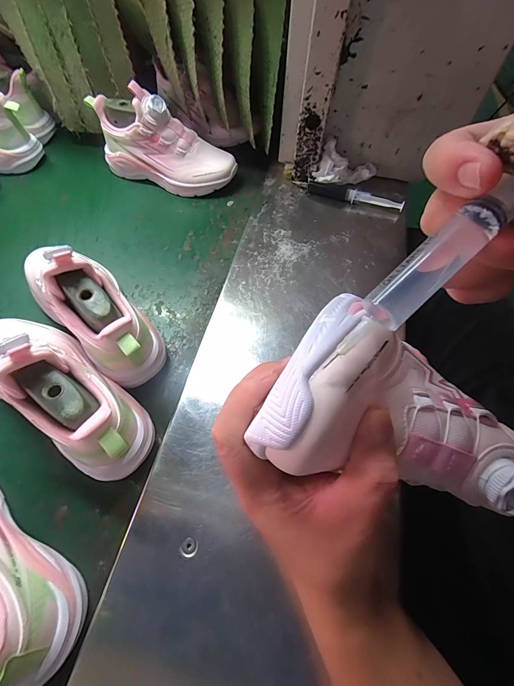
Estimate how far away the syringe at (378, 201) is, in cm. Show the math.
Edge pixels: (346, 195), (404, 205)
True span parallel to the image plane ≈ 9.3 cm
Apparent span = √((404 − 346)² + (205 − 195)²) = 59 px
Focal length ≈ 320 px
Depth = focal length × true span ÷ apparent span = 320 × 9.3 ÷ 59 = 50.4 cm
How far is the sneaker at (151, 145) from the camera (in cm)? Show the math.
Edge pixels: (89, 97), (210, 194)
True span parallel to the image plane ≈ 26.4 cm
Apparent span = √((210 − 89)² + (194 − 97)²) = 155 px
Depth = focal length × true span ÷ apparent span = 320 × 26.4 ÷ 155 = 54.5 cm
